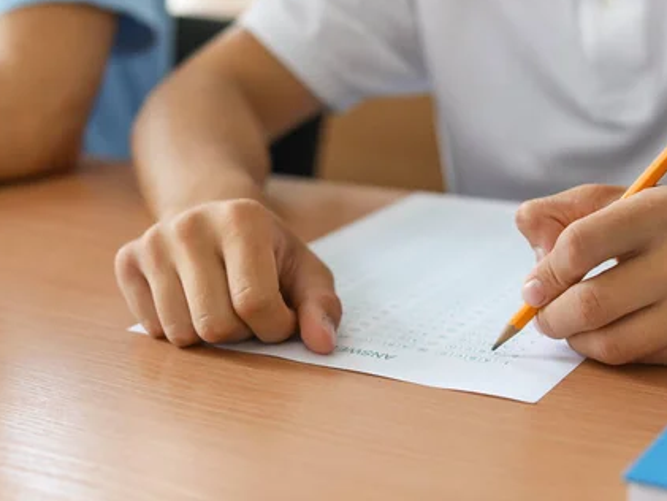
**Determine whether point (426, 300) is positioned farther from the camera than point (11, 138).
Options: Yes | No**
No

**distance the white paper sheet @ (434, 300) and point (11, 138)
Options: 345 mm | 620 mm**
345 mm

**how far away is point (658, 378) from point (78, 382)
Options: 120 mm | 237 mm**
237 mm

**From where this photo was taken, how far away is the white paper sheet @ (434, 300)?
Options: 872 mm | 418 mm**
872 mm

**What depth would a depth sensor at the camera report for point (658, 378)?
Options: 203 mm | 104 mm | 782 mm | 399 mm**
782 mm

